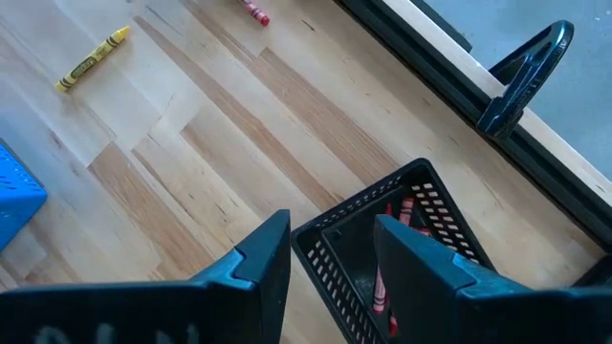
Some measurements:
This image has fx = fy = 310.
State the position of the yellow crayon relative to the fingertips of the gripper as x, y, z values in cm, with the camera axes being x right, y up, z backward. (-20.4, 14.1, -18.6)
